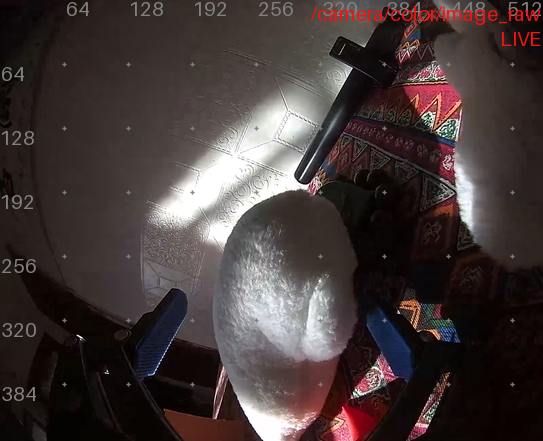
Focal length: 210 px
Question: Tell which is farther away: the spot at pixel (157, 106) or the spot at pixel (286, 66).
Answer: spot at pixel (157, 106)

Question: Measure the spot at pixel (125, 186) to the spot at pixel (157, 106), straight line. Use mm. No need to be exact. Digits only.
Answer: 229

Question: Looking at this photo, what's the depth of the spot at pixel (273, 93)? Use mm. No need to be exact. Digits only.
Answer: 308

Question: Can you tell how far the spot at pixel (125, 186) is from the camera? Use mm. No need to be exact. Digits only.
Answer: 437

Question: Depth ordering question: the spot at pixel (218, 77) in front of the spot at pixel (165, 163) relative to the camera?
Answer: yes

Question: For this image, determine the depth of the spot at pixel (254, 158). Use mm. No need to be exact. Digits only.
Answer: 386

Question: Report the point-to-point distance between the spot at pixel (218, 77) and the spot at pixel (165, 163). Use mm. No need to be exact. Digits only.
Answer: 217

